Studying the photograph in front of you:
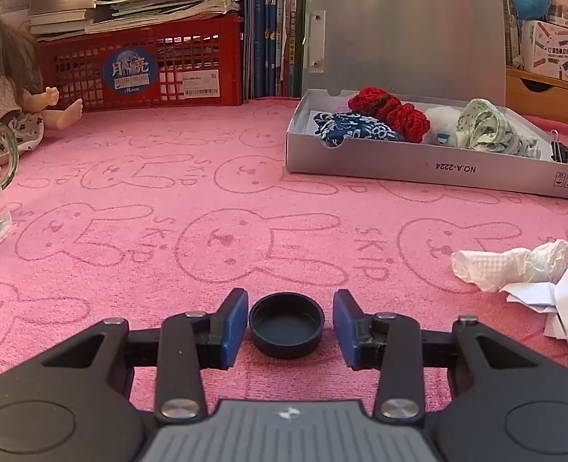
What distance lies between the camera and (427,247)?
0.733ft

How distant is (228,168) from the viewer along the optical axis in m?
0.327

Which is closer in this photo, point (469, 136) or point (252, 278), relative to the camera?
point (252, 278)

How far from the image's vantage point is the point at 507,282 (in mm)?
167

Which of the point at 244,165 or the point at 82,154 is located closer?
the point at 244,165

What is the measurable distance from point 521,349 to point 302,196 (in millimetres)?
216

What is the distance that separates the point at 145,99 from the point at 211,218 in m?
0.397

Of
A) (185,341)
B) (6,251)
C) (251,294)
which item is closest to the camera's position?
(185,341)

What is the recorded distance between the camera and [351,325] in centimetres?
11.1

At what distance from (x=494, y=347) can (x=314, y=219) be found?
0.583 feet

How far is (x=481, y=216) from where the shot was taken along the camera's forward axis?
25.4 cm

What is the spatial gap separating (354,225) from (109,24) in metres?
0.428

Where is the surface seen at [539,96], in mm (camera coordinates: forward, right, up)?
(487, 432, 222)

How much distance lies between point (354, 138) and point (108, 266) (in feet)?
0.679

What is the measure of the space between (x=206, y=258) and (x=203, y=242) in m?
0.017

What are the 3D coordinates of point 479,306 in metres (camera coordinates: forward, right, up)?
(0.176, 0.104, -0.041)

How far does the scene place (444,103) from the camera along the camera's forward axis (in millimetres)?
461

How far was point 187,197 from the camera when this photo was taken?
279 millimetres

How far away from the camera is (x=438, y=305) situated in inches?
7.05

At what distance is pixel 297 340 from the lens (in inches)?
6.05

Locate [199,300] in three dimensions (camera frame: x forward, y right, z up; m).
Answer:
(0.185, -0.043, -0.036)

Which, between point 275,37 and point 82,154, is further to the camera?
point 275,37

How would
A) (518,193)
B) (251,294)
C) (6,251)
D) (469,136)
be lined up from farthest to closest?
(469,136) → (518,193) → (6,251) → (251,294)
